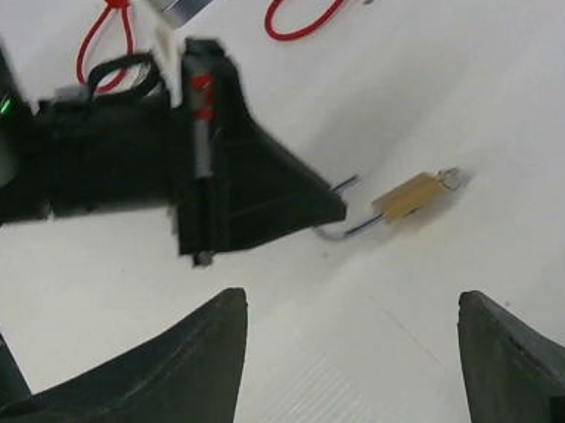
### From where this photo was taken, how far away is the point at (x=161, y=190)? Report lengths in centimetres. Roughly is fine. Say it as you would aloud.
twenty-eight centimetres

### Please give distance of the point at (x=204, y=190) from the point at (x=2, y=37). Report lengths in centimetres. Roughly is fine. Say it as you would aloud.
fifty-three centimetres

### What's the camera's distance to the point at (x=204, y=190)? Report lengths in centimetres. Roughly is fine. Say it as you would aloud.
twenty-eight centimetres

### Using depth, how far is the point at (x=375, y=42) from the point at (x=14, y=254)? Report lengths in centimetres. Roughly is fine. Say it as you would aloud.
thirty-seven centimetres

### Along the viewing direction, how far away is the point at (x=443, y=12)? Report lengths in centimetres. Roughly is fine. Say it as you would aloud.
forty-five centimetres

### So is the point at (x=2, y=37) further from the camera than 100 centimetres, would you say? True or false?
false

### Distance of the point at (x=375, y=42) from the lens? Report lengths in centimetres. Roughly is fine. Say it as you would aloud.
forty-seven centimetres

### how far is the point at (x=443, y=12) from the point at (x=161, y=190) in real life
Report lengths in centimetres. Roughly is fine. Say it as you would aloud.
twenty-nine centimetres

